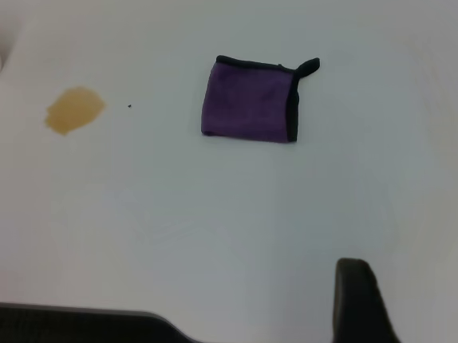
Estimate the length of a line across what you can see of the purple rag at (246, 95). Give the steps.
Actual span ≈ 11.4 cm
Edge pixels: (205, 92), (298, 100)
Span in the image = √((298 - 205)² + (100 - 92)²) = 93 px
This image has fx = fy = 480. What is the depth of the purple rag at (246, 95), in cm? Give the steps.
Depth = focal length × actual span / span in the image = 480 × 11.4 / 93 = 58.8 cm
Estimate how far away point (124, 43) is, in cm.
65.2
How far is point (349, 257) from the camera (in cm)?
49.5
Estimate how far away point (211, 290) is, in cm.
47.7
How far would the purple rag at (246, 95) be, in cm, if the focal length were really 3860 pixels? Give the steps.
Depth = focal length × actual span / span in the image = 3860 × 11.4 / 93 = 473.2 cm
